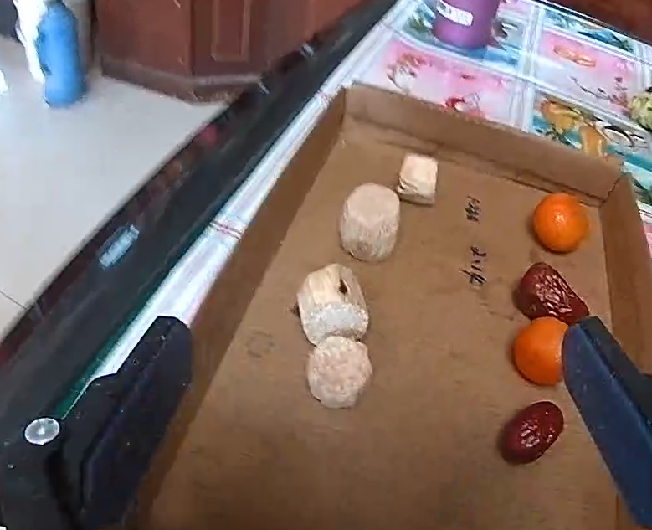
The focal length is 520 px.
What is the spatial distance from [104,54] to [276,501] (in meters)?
1.816

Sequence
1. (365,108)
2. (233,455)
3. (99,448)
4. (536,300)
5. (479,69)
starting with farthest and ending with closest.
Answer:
1. (479,69)
2. (365,108)
3. (536,300)
4. (233,455)
5. (99,448)

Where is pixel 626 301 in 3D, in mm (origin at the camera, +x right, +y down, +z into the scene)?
(171, 27, 260)

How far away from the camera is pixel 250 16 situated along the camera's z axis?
145.3cm

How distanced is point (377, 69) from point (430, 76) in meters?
0.050

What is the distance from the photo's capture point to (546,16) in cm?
54.5

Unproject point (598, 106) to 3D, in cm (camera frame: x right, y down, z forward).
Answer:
(26.9, -15.0, 43.9)

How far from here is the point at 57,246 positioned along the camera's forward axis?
46.84 inches

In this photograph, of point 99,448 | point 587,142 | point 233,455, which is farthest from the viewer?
point 587,142

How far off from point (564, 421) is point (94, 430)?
214mm

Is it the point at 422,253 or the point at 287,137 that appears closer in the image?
the point at 422,253

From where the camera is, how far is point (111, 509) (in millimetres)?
76

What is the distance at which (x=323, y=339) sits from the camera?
0.226 meters

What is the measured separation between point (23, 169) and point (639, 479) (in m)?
1.612

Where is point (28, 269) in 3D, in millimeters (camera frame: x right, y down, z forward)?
(-740, 39, 1133)

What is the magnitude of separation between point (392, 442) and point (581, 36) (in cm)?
54.8

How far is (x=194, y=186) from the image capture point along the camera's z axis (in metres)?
0.305

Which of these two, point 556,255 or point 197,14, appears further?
point 197,14

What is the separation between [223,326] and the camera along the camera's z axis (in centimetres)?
22.9

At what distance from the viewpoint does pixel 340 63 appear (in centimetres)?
40.5

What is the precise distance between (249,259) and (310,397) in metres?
0.070

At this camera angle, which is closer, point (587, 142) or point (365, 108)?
point (365, 108)

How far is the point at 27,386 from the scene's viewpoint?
0.205 m
